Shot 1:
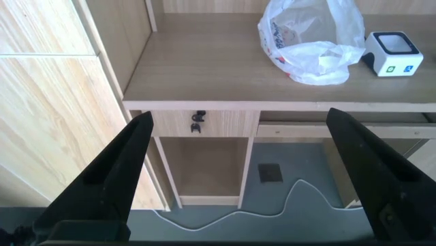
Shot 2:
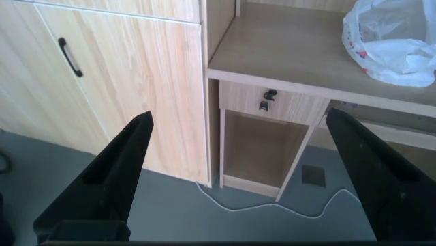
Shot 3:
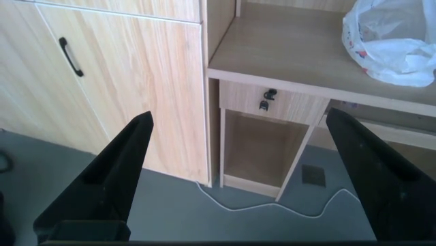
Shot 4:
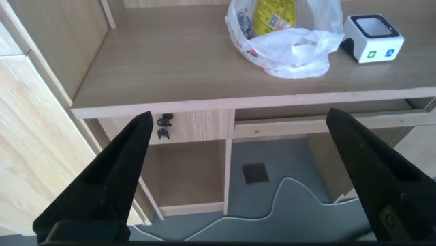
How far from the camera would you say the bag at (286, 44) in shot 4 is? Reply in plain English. Its depth is about 16.7 inches.
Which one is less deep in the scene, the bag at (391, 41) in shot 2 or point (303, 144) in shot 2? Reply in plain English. The bag at (391, 41) in shot 2 is closer.
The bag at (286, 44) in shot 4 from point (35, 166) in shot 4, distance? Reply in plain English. I get 24.9 inches.
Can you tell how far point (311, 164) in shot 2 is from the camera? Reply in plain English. 45.7 inches.
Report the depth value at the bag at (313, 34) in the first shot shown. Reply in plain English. Maybe 26.2 inches.
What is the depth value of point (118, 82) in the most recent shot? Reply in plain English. Roughly 18.4 inches from the viewpoint.
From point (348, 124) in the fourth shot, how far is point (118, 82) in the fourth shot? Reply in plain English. approx 18.1 inches
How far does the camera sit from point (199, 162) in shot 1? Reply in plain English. It's about 40.6 inches away.
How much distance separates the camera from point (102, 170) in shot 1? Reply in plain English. Close to 3.5 inches.
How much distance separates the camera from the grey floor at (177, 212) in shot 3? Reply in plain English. About 39.8 inches.
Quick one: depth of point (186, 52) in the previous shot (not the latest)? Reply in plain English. Roughly 21.8 inches.
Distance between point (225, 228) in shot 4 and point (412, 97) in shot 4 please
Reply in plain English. Best guess: 30.5 inches.
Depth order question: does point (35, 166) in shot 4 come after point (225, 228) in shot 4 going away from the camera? no
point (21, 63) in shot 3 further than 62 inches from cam no
